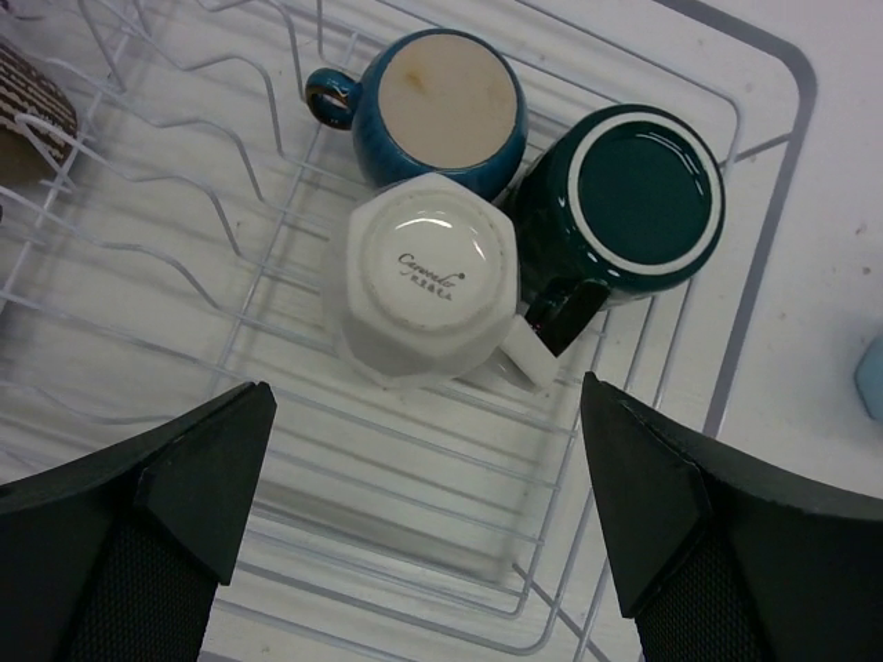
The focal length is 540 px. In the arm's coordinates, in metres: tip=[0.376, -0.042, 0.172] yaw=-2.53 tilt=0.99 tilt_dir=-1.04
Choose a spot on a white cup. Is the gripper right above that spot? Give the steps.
White cup: pixel (421, 265)
Where the gripper would land: (396, 418)
Offset right in the picture ≈ 0.001 m
Offset up in the picture ≈ 0.050 m
Picture right, in the arm's axes = (cos(yaw), sin(yaw)) = (cos(-2.53), sin(-2.53)) = (-0.819, -0.574)
Picture up, in the arm's axes = (-sin(yaw), cos(yaw)) = (0.574, -0.819)
Move = offset right × picture right + offset up × picture up = 0.001 × (-0.819, -0.574) + 0.050 × (0.574, -0.819) = (0.028, -0.042) m
Target = tip + move = (0.376, -0.042) + (0.028, -0.042) = (0.404, -0.084) m
Distance to move = √(0.028² + (-0.042)²) = 0.050 m
Lined up (within 0.02 m)? 0.050 ≥ 0.02, so no
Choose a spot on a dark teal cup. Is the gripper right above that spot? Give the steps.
Dark teal cup: pixel (614, 213)
Where the gripper would land: (396, 418)
Offset right in the picture ≈ 0.082 m
Offset up in the picture ≈ 0.083 m
Picture right, in the arm's axes = (cos(yaw), sin(yaw)) = (cos(-2.53), sin(-2.53)) = (-0.819, -0.574)
Picture up, in the arm's axes = (-sin(yaw), cos(yaw)) = (0.574, -0.819)
Move = offset right × picture right + offset up × picture up = 0.082 × (-0.819, -0.574) + 0.083 × (0.574, -0.819) = (-0.020, -0.115) m
Target = tip + move = (0.376, -0.042) + (-0.020, -0.115) = (0.356, -0.157) m
Distance to move = √((-0.020)² + (-0.115)²) = 0.117 m
Lined up (within 0.02 m)? 0.117 ≥ 0.02, so no
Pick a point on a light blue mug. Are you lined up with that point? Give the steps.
Light blue mug: pixel (436, 104)
Where the gripper would land: (396, 418)
Offset right in the picture ≈ 0.010 m
Offset up in the picture ≈ 0.135 m
Picture right, in the arm's axes = (cos(yaw), sin(yaw)) = (cos(-2.53), sin(-2.53)) = (-0.819, -0.574)
Picture up, in the arm's axes = (-sin(yaw), cos(yaw)) = (0.574, -0.819)
Move = offset right × picture right + offset up × picture up = 0.010 × (-0.819, -0.574) + 0.135 × (0.574, -0.819) = (0.069, -0.116) m
Target = tip + move = (0.376, -0.042) + (0.069, -0.116) = (0.445, -0.158) m
Distance to move = √(0.069² + (-0.116)²) = 0.135 m
Lined up (within 0.02 m)? 0.135 ≥ 0.02, so no
